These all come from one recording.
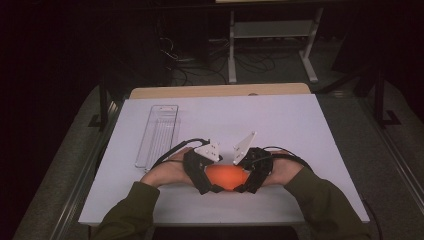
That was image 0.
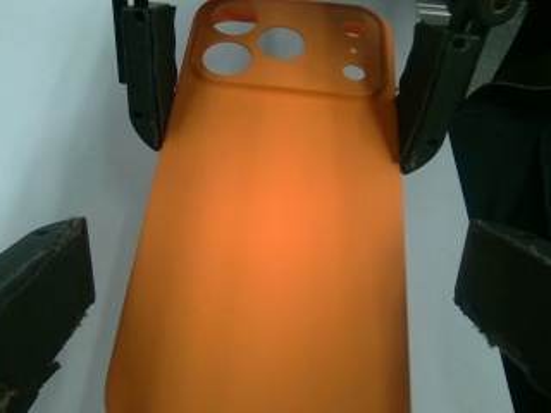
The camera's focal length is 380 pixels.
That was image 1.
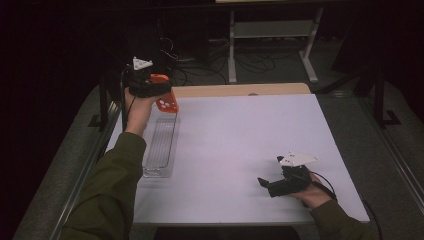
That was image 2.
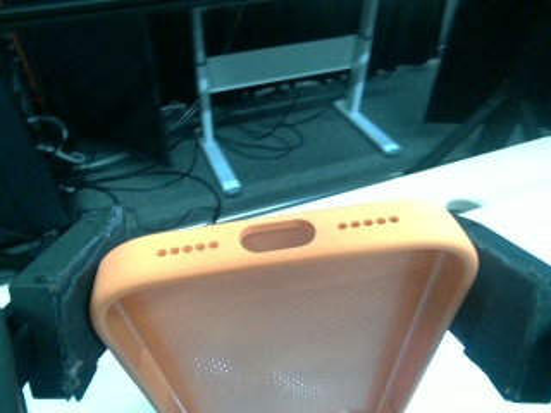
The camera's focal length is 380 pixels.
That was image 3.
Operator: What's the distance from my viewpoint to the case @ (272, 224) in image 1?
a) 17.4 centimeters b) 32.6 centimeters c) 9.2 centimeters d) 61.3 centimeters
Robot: c)
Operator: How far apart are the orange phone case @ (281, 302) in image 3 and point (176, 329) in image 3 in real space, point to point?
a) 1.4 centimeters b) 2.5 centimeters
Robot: b)
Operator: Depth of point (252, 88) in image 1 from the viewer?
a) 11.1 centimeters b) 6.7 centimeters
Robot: a)
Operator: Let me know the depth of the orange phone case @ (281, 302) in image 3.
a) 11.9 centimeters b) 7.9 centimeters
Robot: b)
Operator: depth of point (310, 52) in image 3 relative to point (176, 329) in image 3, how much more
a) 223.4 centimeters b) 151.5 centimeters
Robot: b)
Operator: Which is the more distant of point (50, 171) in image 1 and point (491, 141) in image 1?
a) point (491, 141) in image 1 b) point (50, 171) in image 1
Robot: a)
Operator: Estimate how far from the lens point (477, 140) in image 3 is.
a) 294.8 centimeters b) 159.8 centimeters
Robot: b)
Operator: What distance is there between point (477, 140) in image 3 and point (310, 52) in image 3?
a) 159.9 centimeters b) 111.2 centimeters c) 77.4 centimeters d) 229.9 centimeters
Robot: c)
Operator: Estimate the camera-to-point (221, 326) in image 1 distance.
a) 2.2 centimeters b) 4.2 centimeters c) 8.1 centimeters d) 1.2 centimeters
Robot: c)
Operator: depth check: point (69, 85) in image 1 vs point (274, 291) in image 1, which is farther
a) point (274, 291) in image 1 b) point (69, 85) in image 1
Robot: b)
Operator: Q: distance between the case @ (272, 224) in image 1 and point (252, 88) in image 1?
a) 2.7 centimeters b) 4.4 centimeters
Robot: b)
